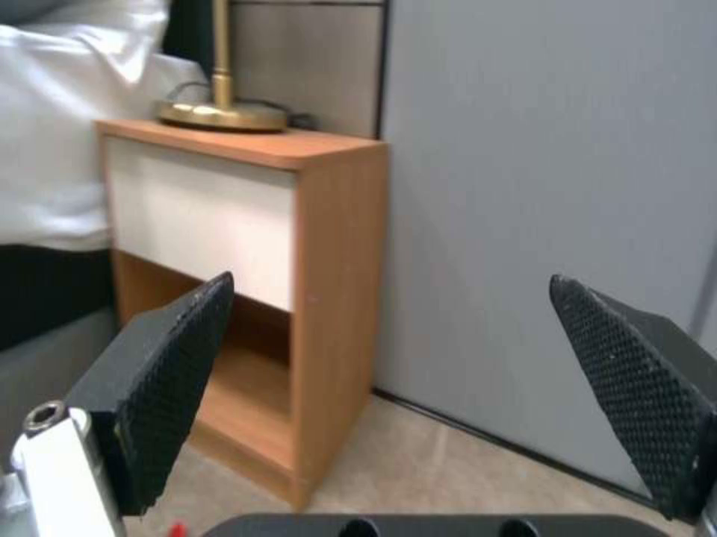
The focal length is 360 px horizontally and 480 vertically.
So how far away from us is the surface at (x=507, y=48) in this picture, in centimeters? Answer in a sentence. Measured from the camera, the surface at (x=507, y=48) is 59 cm away.
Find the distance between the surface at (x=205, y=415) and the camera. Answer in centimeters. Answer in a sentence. The surface at (x=205, y=415) has a depth from the camera of 66 cm.
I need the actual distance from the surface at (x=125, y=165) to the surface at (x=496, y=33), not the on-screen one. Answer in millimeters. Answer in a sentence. The vector from the surface at (x=125, y=165) to the surface at (x=496, y=33) has a length of 600 mm.
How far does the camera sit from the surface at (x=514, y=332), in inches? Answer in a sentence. The surface at (x=514, y=332) lies at roughly 27 in from the camera.
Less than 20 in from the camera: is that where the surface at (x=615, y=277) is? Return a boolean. False
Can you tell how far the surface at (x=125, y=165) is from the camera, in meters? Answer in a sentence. In camera coordinates, the surface at (x=125, y=165) has a depth of 0.54 m.
